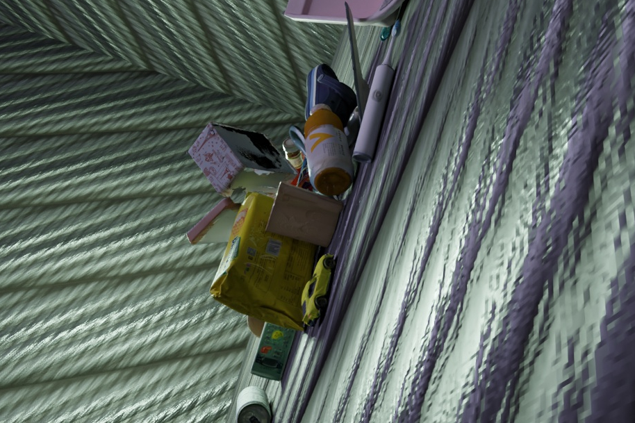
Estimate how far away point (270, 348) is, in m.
1.09
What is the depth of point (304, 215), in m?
0.96
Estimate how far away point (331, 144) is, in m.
0.97
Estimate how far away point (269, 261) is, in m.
1.02
